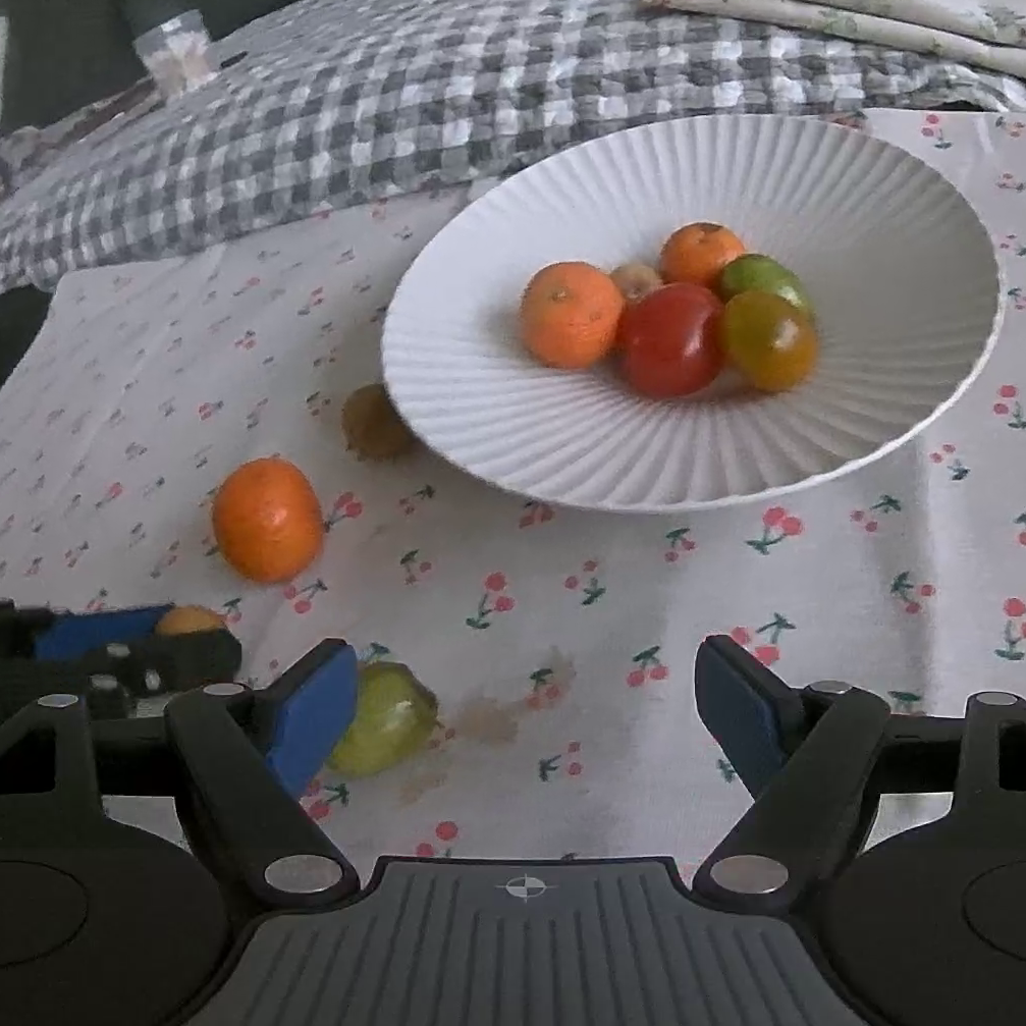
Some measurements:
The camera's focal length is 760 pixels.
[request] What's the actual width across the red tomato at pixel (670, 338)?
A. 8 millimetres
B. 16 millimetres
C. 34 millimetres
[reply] C
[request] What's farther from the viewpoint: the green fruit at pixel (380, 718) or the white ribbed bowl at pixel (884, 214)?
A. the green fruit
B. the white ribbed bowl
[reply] B
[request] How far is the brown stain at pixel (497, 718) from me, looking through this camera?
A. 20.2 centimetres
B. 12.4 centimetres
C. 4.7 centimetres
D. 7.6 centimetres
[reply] A
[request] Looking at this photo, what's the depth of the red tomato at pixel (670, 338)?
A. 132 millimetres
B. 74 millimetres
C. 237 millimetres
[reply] C
